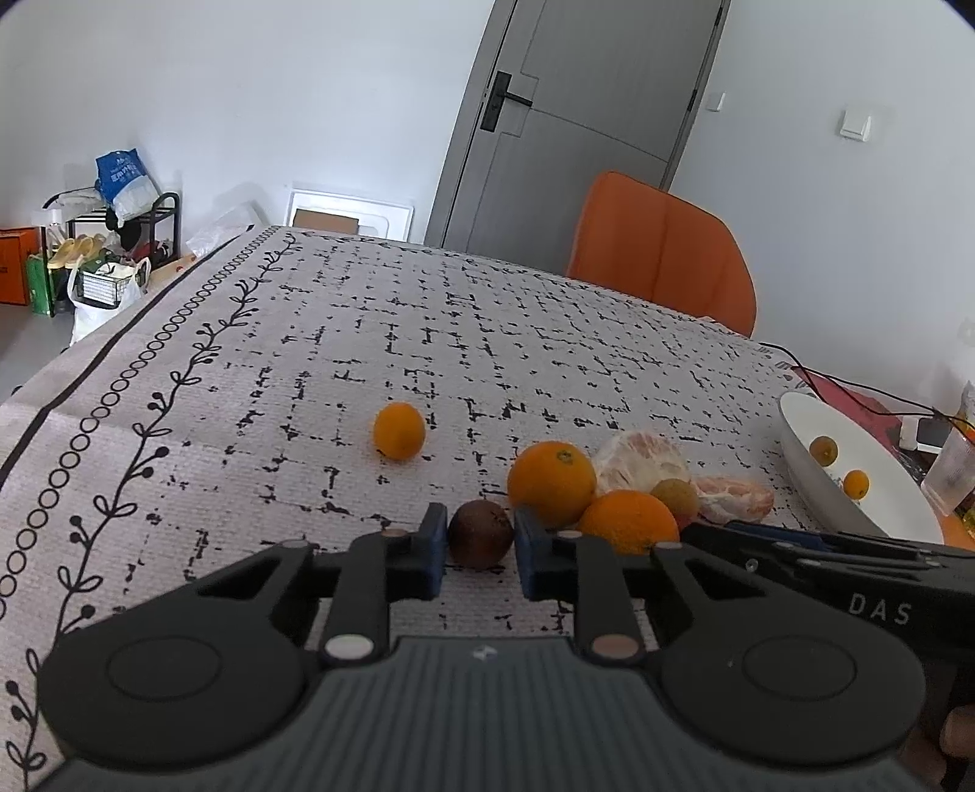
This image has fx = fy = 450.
<question>i need the depth for the orange chair @ column 662, row 250
Answer in m.</question>
<answer>0.814 m</answer>
<question>Could you figure out which of the dark brown wrinkled fruit @ column 480, row 535 and the small kumquat @ column 400, row 430 is farther away?</question>
<answer>The small kumquat</answer>
<question>Roughly how far is the small kumquat @ column 400, row 430 from the orange chair @ column 662, row 250 in the actual scene, in m?</question>
<answer>0.800 m</answer>
<question>How wide is the small kumquat @ column 400, row 430, for grasping purposes, in m?</question>
<answer>0.024 m</answer>
